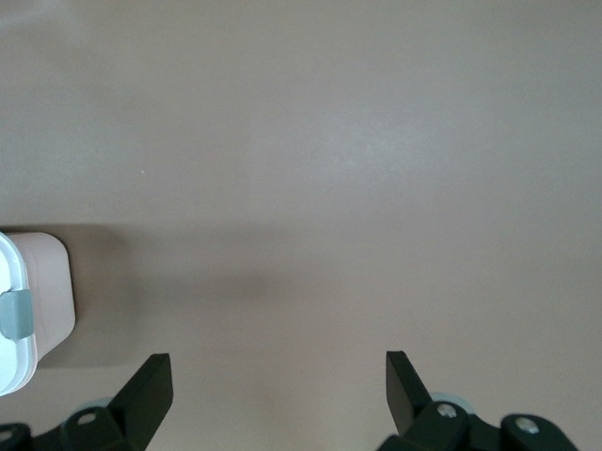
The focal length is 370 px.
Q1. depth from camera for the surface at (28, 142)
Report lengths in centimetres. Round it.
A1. 61

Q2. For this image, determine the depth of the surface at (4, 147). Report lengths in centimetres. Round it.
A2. 61

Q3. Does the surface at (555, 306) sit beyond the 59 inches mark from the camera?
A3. no

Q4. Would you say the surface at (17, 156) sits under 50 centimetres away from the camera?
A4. no

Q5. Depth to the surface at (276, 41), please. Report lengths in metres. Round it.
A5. 0.58

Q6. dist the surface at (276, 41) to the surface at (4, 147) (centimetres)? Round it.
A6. 49

